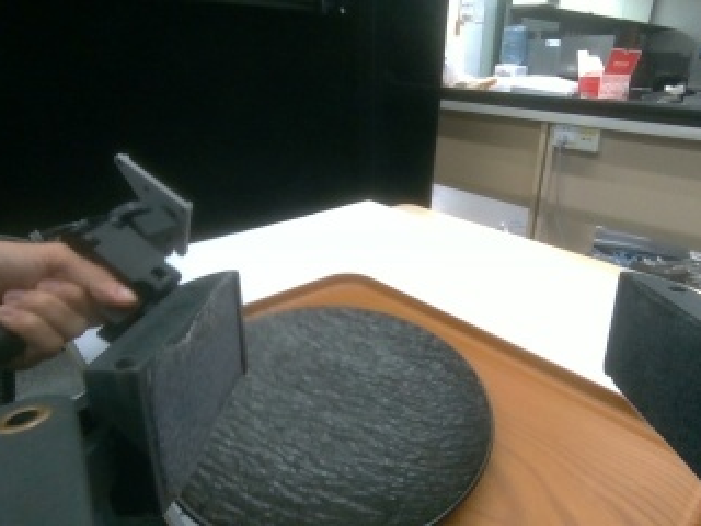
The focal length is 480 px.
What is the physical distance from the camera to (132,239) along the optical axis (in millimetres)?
334

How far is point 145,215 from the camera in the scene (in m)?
0.363

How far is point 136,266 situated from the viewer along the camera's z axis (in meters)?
0.327

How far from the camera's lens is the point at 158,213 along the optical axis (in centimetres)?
37.1

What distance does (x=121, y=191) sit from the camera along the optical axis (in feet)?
2.475

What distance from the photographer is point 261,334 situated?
1.370 feet

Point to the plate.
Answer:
(347, 417)

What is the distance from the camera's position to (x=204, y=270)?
546 millimetres

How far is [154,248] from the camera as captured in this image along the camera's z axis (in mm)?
356
